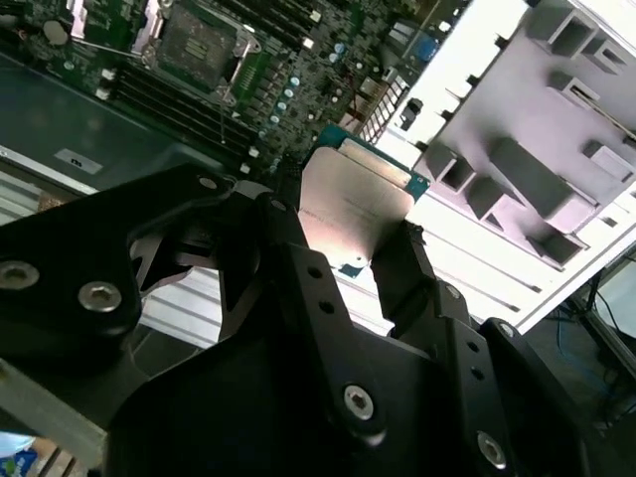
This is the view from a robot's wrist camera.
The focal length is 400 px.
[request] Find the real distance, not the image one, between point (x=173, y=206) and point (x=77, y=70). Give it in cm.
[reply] 37.0 centimeters.
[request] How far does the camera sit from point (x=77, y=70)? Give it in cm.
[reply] 36.8 centimeters.
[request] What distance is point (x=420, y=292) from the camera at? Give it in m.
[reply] 0.125 meters.
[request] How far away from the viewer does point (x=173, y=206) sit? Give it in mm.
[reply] 91 millimeters.
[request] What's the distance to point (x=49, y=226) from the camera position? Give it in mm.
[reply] 71 millimeters.
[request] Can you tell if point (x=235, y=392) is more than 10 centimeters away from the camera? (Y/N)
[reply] N.
